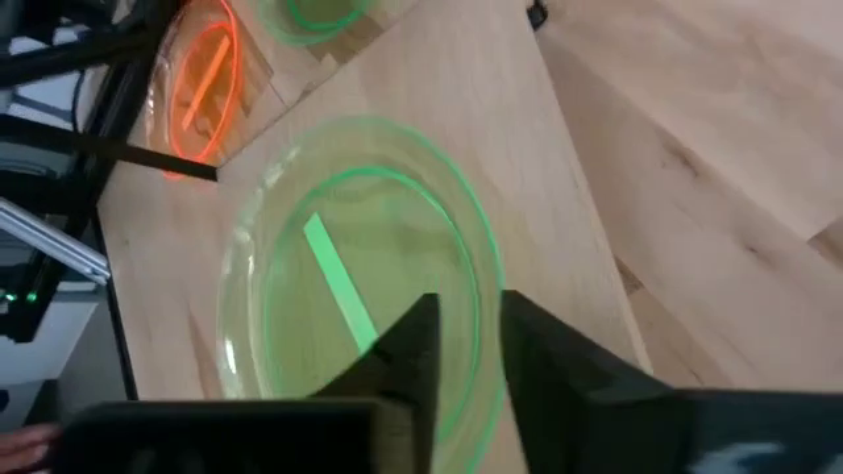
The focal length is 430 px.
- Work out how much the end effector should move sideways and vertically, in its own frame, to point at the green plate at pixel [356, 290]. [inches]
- Left: 1.7 inches and down: 1.1 inches.
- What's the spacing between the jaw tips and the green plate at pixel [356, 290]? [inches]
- 3.3 inches.
